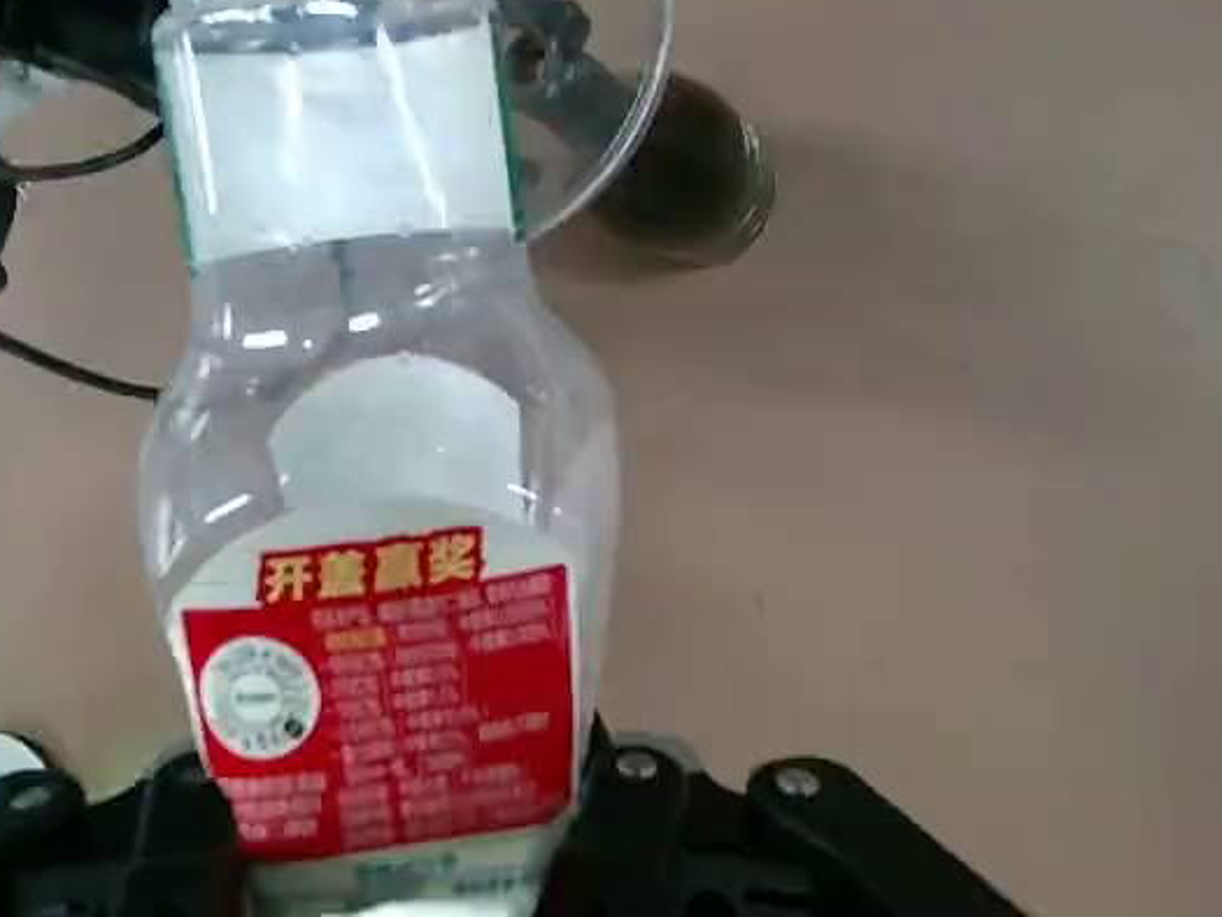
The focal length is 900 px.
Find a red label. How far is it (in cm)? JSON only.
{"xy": [387, 706], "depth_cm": 9.3}
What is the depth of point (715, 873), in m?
0.090
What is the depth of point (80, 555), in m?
0.762
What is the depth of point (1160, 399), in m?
0.467
